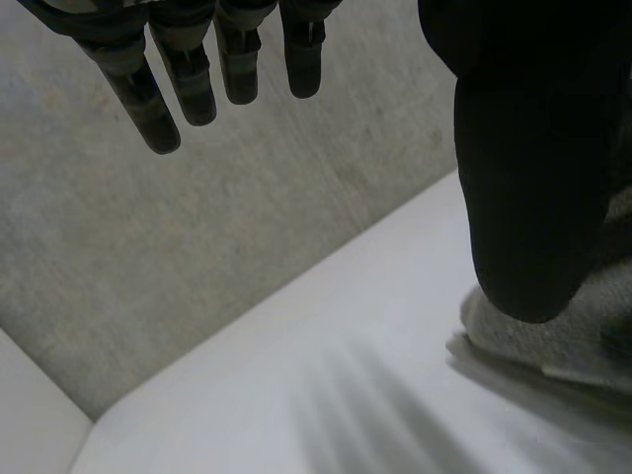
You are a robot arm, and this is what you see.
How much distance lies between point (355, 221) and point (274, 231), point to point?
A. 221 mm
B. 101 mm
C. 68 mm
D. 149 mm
D
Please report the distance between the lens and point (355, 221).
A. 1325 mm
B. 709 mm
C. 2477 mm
B
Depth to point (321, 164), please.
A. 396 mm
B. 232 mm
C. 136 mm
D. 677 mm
D
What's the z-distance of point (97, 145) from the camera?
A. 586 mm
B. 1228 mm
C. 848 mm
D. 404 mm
A
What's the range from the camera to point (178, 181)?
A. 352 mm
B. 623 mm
B
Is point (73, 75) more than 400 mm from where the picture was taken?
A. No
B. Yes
B
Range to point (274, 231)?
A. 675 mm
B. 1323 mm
A
